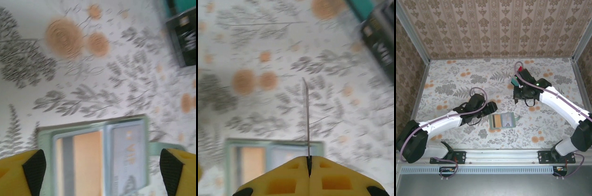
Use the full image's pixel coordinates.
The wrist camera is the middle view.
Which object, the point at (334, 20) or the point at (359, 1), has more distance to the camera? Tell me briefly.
That would be the point at (334, 20).
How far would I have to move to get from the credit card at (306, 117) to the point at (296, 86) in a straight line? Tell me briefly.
They're about 1.9 inches apart.
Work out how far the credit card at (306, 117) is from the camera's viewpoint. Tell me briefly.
10.5 inches from the camera.
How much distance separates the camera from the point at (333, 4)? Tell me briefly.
Depth: 10.1 inches.
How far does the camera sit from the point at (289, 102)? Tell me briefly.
I'd say 10.8 inches.
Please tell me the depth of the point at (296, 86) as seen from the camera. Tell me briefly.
Roughly 10.7 inches.
